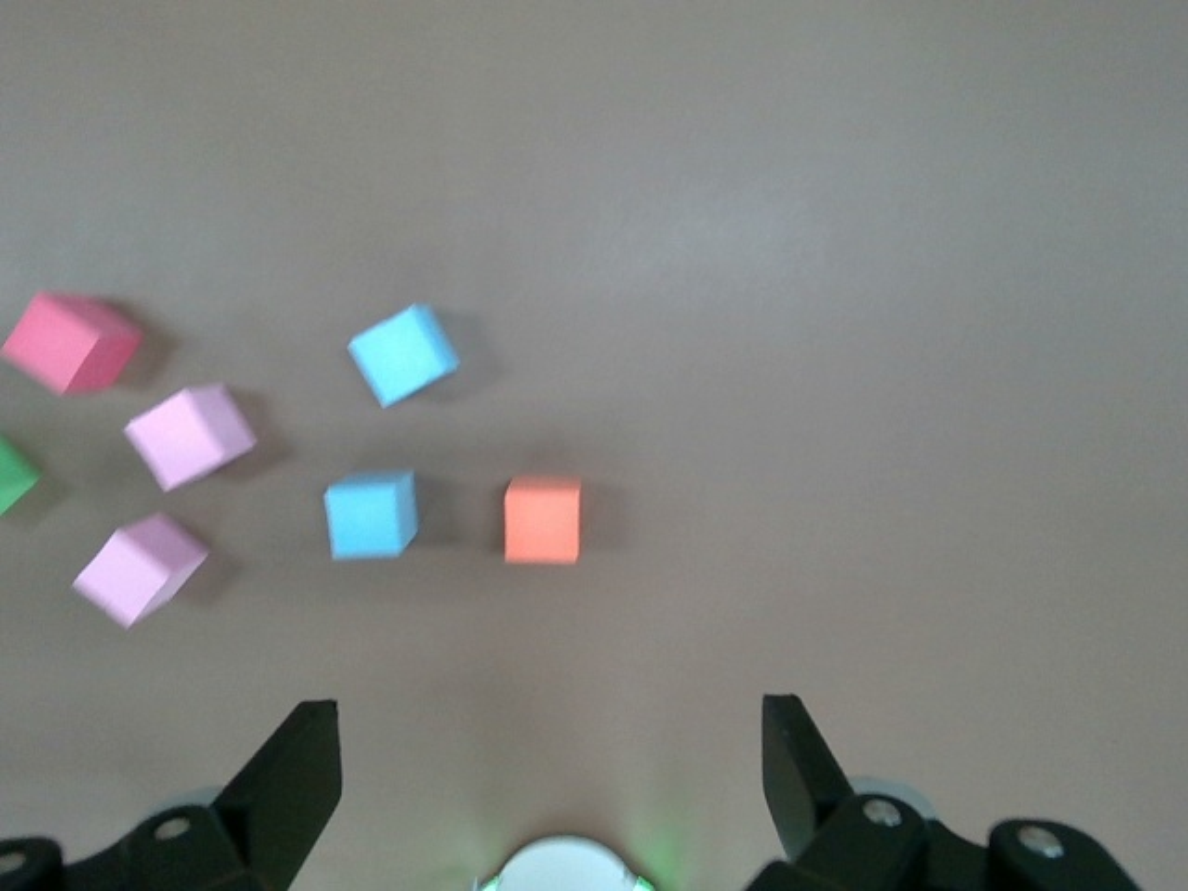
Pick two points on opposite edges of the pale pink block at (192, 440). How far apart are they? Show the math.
True size ≈ 6.8 cm
Opposite edges: (169, 399), (210, 471)
Size in pixels = √((210 − 169)² + (471 − 399)²) = 83 px
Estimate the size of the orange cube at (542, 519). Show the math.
True size ≈ 7.4 cm
Opposite edges: (542, 477), (542, 563)
Size in pixels = 563 − 477 = 86 px
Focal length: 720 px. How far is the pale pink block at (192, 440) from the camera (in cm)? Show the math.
Distance from the camera = focal length × true size / size in pixels = 720 × 6.8 / 83 = 59.0 cm
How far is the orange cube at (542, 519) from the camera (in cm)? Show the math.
Distance from the camera = focal length × true size / size in pixels = 720 × 7.4 / 86 = 62.0 cm
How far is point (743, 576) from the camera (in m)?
0.683
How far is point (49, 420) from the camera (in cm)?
65.6
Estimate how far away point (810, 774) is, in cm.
11.7
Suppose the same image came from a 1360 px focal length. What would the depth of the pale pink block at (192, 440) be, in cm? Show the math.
Distance from the camera = focal length × true size / size in pixels = 1360 × 6.8 / 83 = 111.4 cm
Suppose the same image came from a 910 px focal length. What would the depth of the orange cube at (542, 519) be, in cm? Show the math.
Distance from the camera = focal length × true size / size in pixels = 910 × 7.4 / 86 = 78.3 cm
